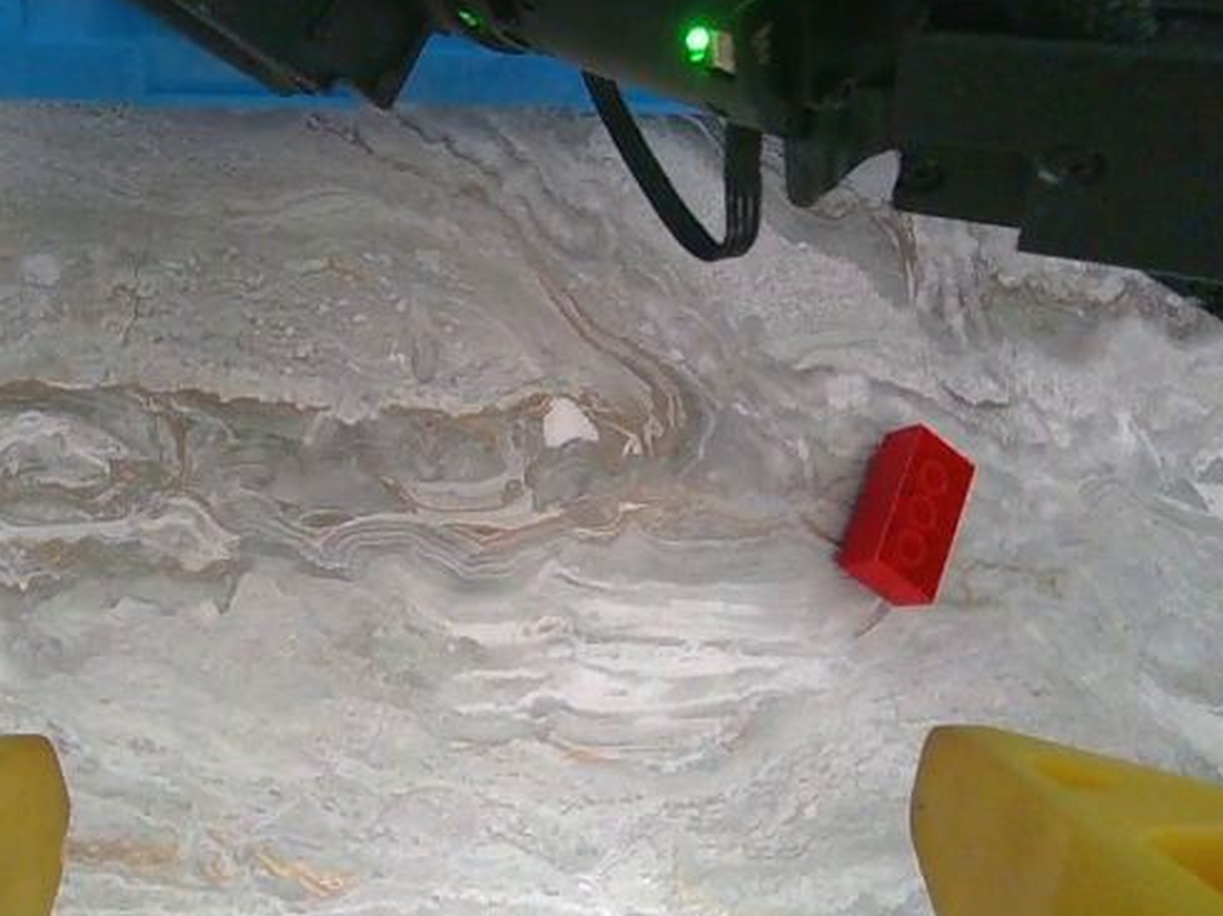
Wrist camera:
(1) I need the blue bin near <56, 41> at the small red plastic brick near <917, 490>. Do I move it left or right in the picture?
Solution: Right
(2) For moving the small red plastic brick near <917, 490> to the blue bin near <56, 41>, state the direction in the image: up or down.
Solution: Up
(3) Is the small red plastic brick near <917, 490> too wide for a parallel gripper with a 20mm stroke? Answer yes or no.
Solution: Yes
(4) With the camera as the reference point, is the blue bin near <56, 41> farther or closer than the small red plastic brick near <917, 490>?
Solution: Closer
